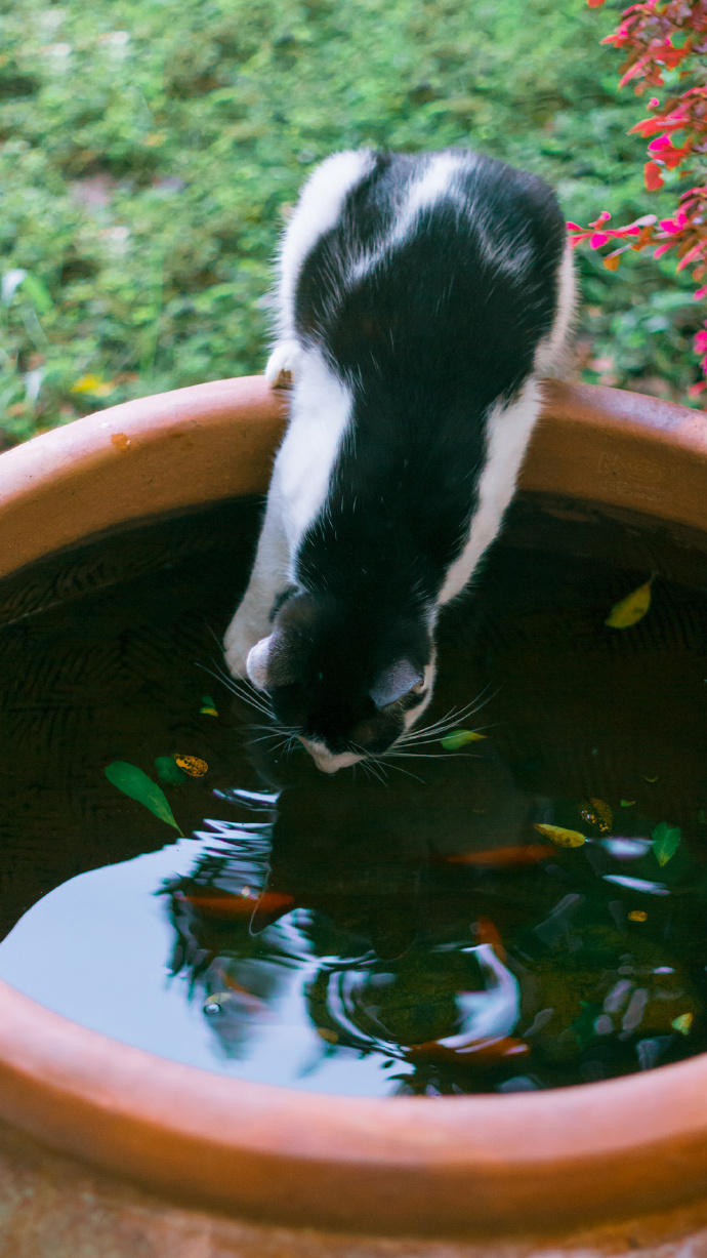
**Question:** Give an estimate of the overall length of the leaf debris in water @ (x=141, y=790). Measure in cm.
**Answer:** 4.9

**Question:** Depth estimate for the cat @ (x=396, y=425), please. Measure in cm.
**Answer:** 74.3

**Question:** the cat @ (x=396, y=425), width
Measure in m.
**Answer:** 0.140

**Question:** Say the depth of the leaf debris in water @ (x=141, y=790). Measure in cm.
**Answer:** 70.7

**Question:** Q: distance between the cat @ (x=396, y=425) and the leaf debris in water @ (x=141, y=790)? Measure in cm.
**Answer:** 22.5

